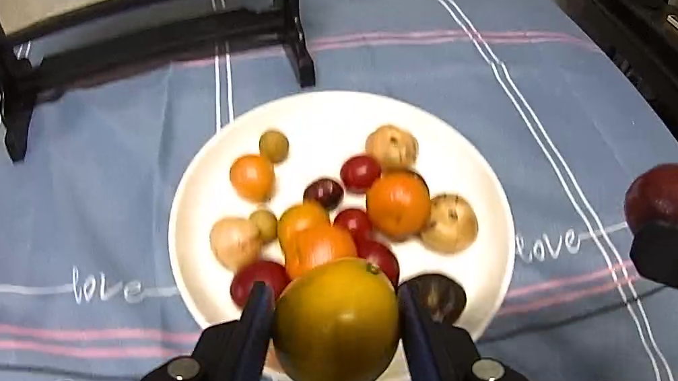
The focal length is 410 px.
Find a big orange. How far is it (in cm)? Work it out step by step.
Position in the image: (399, 200)
Edge pixels: (398, 171), (398, 239)
Apparent span = 239 − 171 = 68 px
Actual span ≈ 4.7 cm
Distance = focal length × actual span ÷ apparent span = 410 × 4.7 ÷ 68 = 28.3 cm
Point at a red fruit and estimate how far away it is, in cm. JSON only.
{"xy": [672, 194], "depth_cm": 8.8}
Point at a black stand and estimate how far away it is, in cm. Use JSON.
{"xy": [96, 42], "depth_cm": 37.9}
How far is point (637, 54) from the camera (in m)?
0.874
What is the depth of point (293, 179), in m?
0.343
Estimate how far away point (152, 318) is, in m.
0.265
